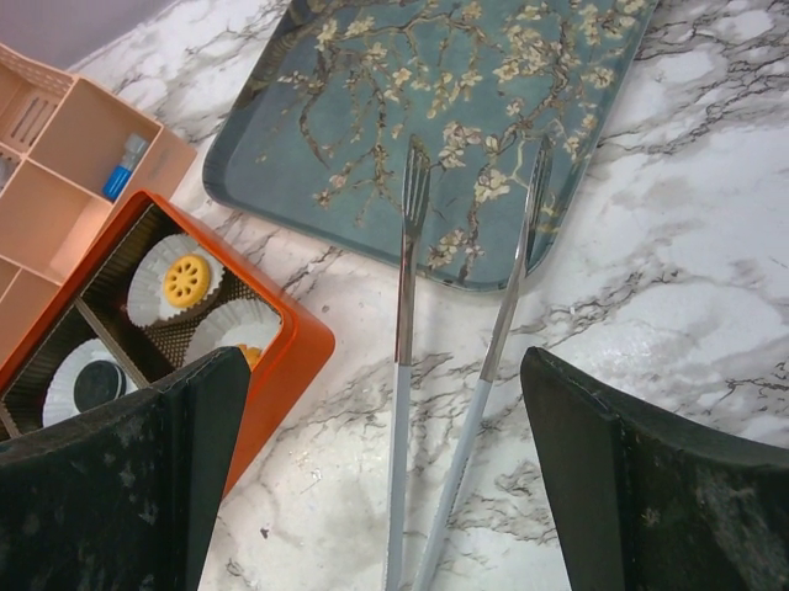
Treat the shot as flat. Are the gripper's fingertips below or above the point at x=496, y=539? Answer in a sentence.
In the shot, the gripper's fingertips are above the point at x=496, y=539.
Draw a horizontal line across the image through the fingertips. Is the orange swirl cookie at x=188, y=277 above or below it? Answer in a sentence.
The orange swirl cookie at x=188, y=277 appears above the fingertips in the image.
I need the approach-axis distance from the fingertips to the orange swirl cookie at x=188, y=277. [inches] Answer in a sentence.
The forward offset of the orange swirl cookie at x=188, y=277 from the gripper's fingertips along the gripper's axis is 7.2 in.
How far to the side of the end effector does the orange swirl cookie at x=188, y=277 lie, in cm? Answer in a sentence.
The left-right offset of the orange swirl cookie at x=188, y=277 with respect to the end effector is 16.3 cm left.
